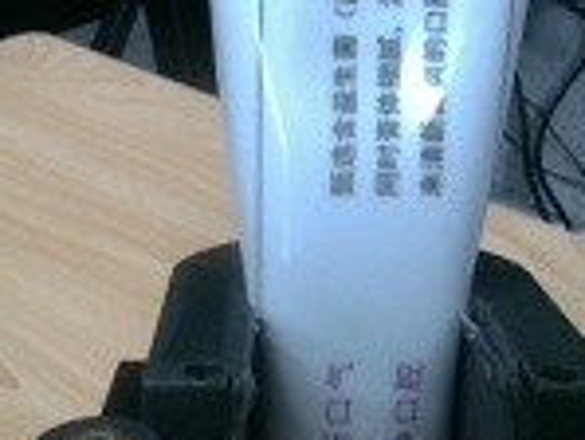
Estimate the distance between the camera and the tube located at <378, 104>. (in mm) Digits only.
79
what is distance of the point at <343, 292> to the camera
(in mm) Digits only.
83
what's the gap in depth from the point at <382, 139> to the point at <547, 170>
(in mm) Digits only.
1327
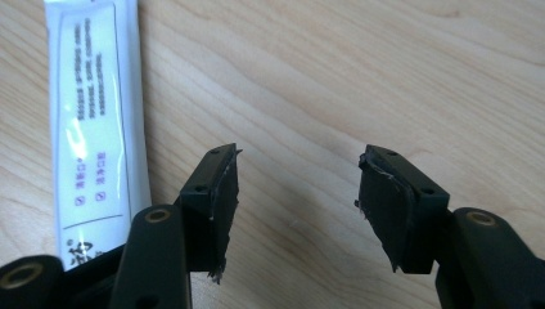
Estimate the distance between the camera and the sachet located at <97, 121>. (in mm) Digits only.
110
what is distance of the point at <85, 186> to the camera
(in mm) Digits only.
98
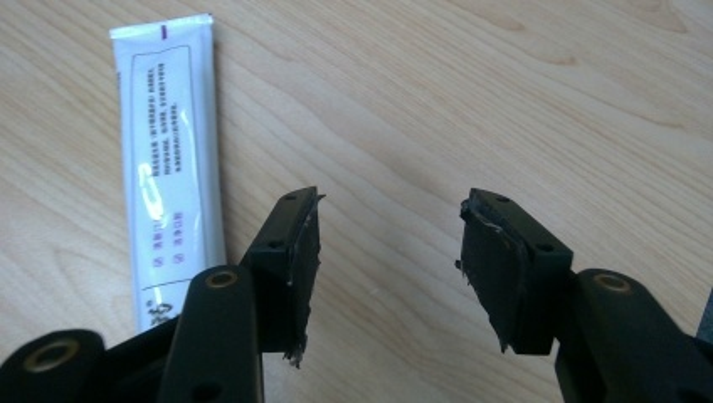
Estimate the distance between the camera and the point at <355, 148>. (in mm) Digits only.
170
what is distance of the sachet located at <172, 158> to the camera
(in mm) Digits only.
141
